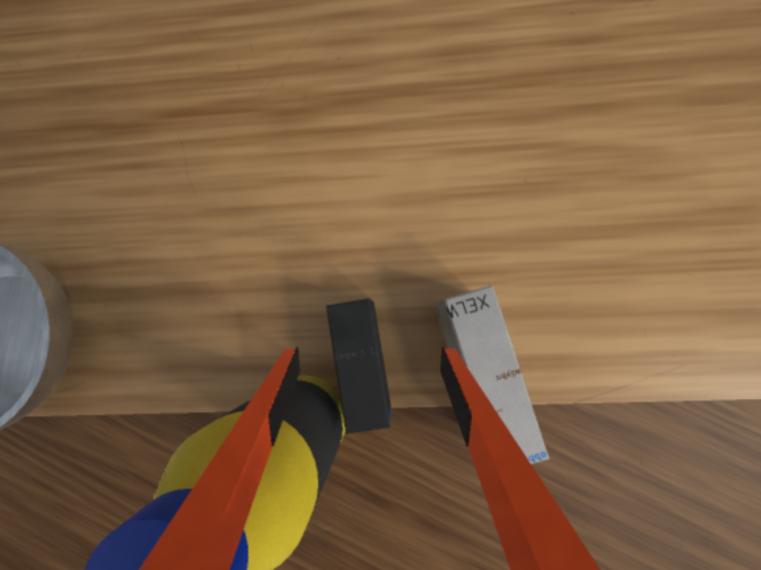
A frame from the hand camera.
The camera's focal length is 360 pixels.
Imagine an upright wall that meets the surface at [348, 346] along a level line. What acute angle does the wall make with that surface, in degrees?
90°.
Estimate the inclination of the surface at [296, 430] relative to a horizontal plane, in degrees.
90°.
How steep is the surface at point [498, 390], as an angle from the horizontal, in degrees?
0°.
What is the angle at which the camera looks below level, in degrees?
85°.
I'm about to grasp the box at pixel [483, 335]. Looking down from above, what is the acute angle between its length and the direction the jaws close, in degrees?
73°.
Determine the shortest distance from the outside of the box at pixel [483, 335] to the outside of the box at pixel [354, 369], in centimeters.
3 centimetres.
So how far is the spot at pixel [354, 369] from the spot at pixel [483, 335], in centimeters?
6 centimetres.
